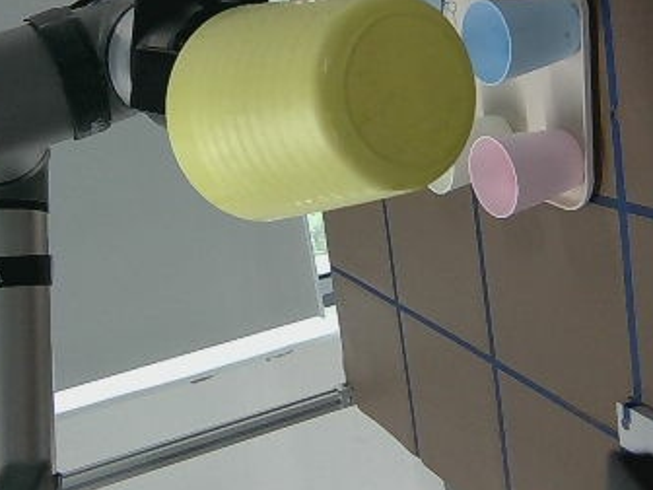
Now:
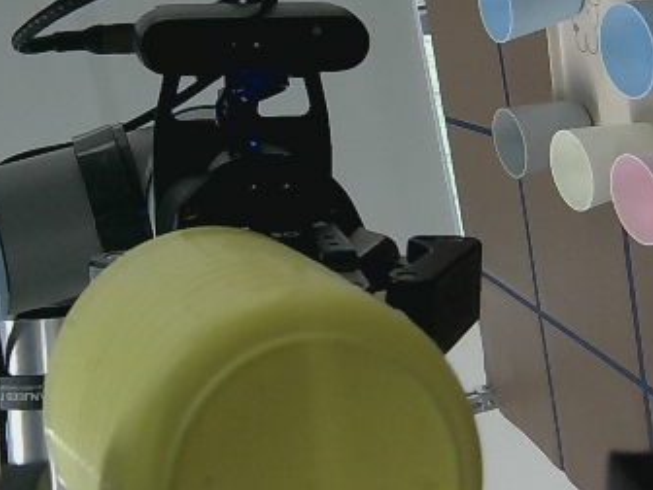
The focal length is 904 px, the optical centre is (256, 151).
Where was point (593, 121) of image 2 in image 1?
hidden
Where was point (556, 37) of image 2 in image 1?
hidden
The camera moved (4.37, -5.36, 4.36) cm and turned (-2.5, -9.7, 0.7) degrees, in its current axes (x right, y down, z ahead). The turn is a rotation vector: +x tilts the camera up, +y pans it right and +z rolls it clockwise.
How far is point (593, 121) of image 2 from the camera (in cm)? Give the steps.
Match in image 1: hidden, so can't triangulate
Depth by eye: about 93.9 cm
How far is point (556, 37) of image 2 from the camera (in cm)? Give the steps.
Match in image 1: hidden, so can't triangulate
Depth by eye: about 97.5 cm
